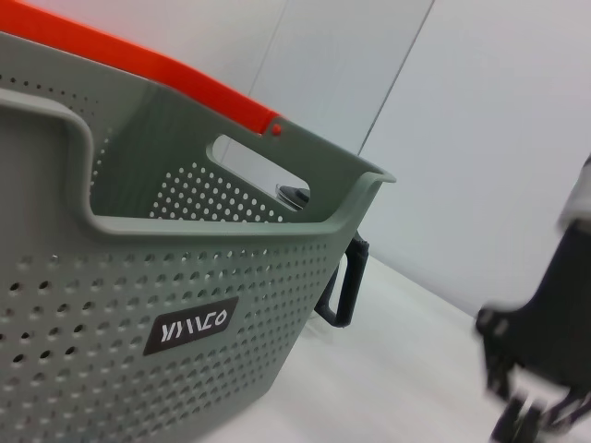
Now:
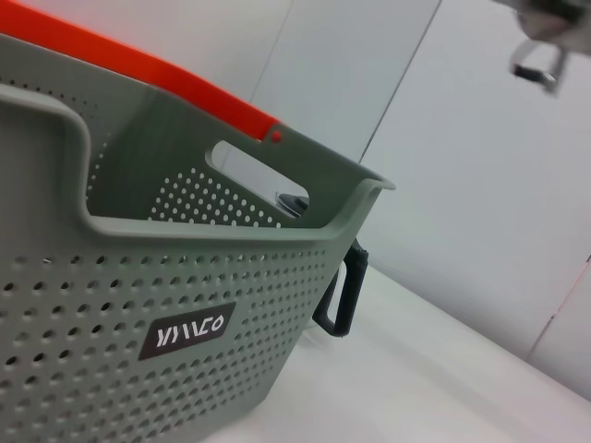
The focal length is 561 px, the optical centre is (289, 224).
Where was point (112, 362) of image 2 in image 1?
[117, 357]
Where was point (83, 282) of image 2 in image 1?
[88, 281]
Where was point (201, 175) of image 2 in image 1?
[202, 170]
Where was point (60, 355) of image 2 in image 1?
[66, 352]
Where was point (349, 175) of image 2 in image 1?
[349, 168]
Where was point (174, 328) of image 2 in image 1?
[177, 323]
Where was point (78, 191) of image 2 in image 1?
[82, 191]
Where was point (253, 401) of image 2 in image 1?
[257, 393]
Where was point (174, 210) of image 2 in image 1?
[176, 205]
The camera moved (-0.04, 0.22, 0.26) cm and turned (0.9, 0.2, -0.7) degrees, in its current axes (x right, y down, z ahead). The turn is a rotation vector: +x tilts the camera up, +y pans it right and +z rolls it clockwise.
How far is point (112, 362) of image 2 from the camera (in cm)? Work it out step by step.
In image 1: (117, 357)
Lens distortion: small
With the camera's turn undone = (117, 357) rotated by (-0.9, -0.2, 0.7) degrees = (113, 364)
Parallax in y = 364 - 362 = 2 px, too small to triangulate
Depth ≈ 23.5 cm
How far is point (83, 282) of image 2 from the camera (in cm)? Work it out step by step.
In image 1: (88, 281)
Lens distortion: small
With the camera's turn undone = (88, 281) rotated by (-0.9, -0.2, 0.7) degrees = (85, 288)
Parallax in y = 288 - 282 = 6 px, too small to triangulate
Depth ≈ 20.1 cm
